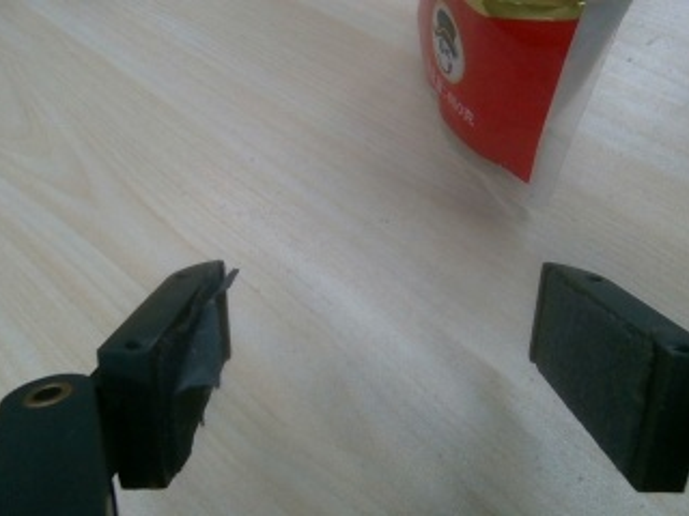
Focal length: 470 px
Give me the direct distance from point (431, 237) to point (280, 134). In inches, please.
Around 2.7 inches.
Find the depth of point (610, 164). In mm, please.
Depth: 154 millimeters.
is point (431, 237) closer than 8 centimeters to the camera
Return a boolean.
False
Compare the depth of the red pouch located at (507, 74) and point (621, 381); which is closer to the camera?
Point (621, 381) is in front.
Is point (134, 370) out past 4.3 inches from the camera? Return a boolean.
False
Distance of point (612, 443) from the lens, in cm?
7.5 centimeters from the camera.
